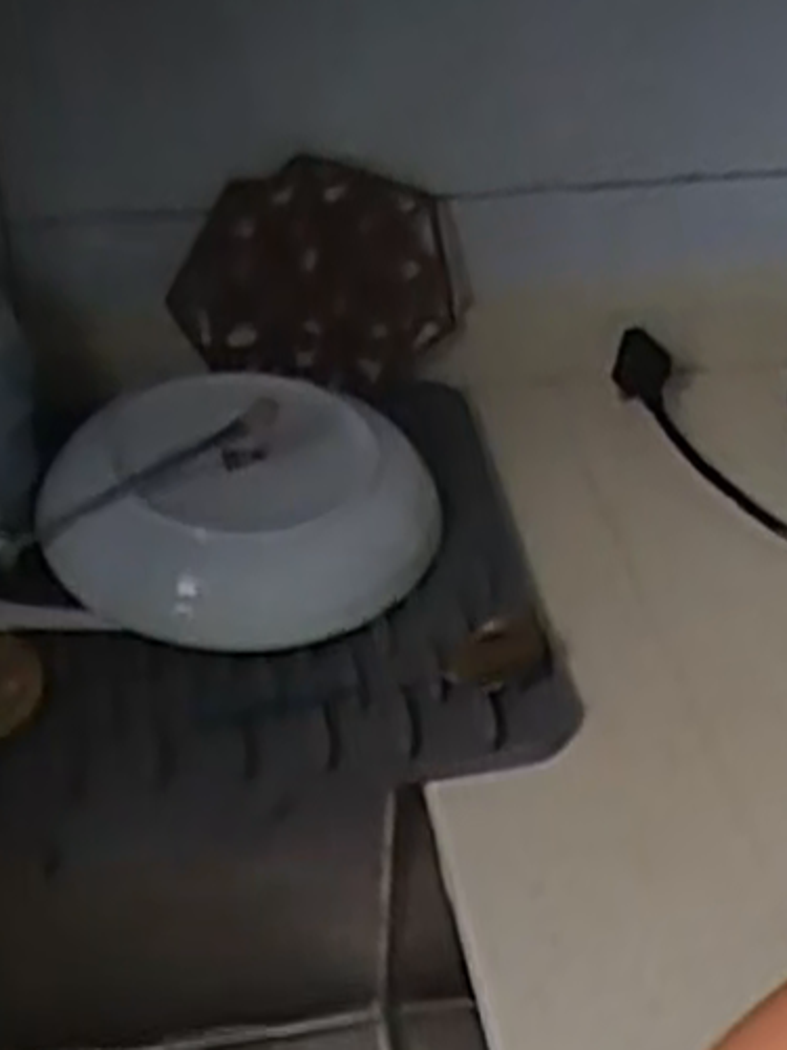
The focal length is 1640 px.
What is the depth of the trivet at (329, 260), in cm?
84.0
